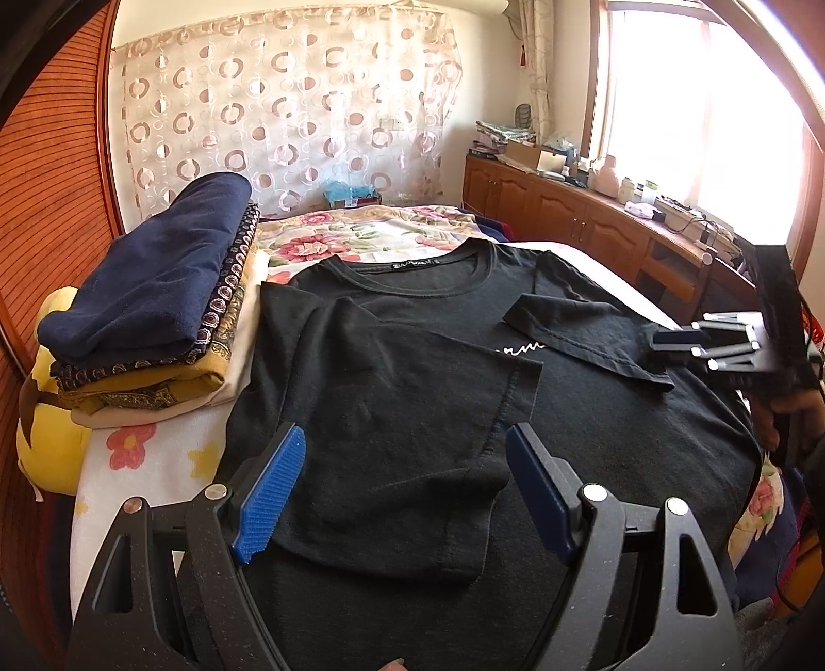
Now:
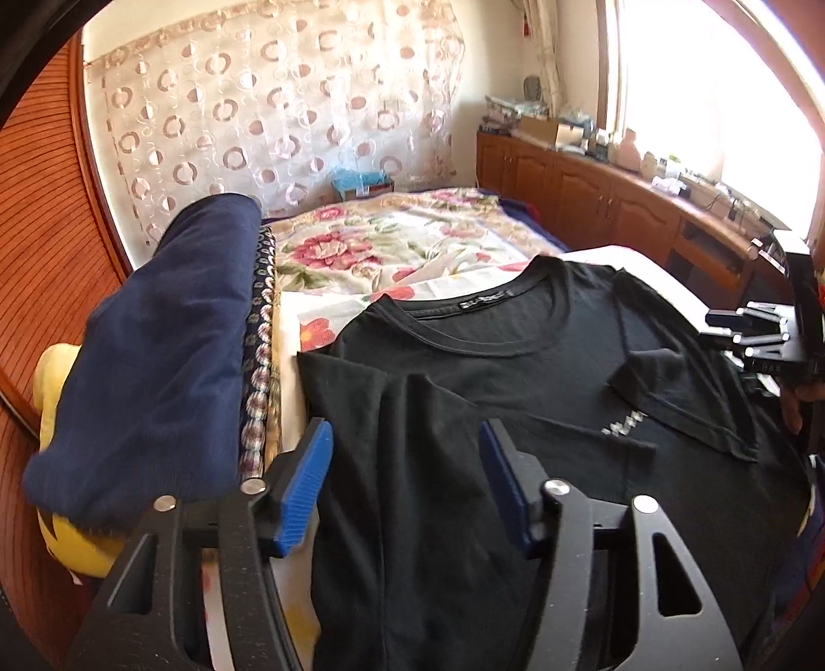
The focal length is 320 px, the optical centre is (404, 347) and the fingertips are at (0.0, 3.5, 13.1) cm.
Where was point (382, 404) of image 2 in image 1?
[313, 312]
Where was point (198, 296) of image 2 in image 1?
[200, 226]
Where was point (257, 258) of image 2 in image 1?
[244, 219]
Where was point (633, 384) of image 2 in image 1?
[526, 320]
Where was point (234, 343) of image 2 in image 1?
[218, 253]
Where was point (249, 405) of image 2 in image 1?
[220, 290]
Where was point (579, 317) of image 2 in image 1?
[495, 281]
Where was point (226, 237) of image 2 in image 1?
[224, 197]
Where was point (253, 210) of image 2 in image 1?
[246, 186]
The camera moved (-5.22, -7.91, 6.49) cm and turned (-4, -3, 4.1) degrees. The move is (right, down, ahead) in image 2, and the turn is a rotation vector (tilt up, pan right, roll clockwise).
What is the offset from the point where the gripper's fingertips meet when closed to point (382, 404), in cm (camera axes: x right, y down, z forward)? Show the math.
Same point in image 1: (313, 312)
Lens distortion: small
With the camera's turn undone = (313, 312) rotated by (4, 3, -4.1) degrees = (327, 296)
Shift in y = 296 − 404 = -108 px
Pixels from centre = 296 − 347 = -51 px
Depth = (focal length × move down − pixels from centre × move ahead) / shift = (320 × (-7.91) − (-51) × 6.49) / (-108) = (-2531.2 − (-330.99)) / (-108) = -2200.21 / (-108) = 20.4 cm
Right of the camera = (x − centre x) × depth / focal length = (382 − 404) × 20.4 / 320 = -1.4 cm
Down from the camera = (y − centre y) × depth / focal length = (404 − 347) × 20.4 / 320 = 3.6 cm
Offset = (right, down, depth) − fingertips = (-1.4, 3.6, 20.4) − (0.0, 3.5, 13.1) = (-1.4, 0.1, 7.3) cm
Is that point where the fingertips would close? no
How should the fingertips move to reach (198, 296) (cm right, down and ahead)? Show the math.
Same point in image 1: (200, 226)
Lens distortion: too large to triangulate
Estimated depth ≈ 16.4 cm
Right of the camera ≈ -12.5 cm
Down from the camera ≈ -3.1 cm
Offset = (right, down, depth) − fingertips = (-12.5, -3.1, 16.4) − (0.0, 3.5, 13.1) = (-12.5, -6.6, 3.3) cm
Is that point where the fingertips would close? no
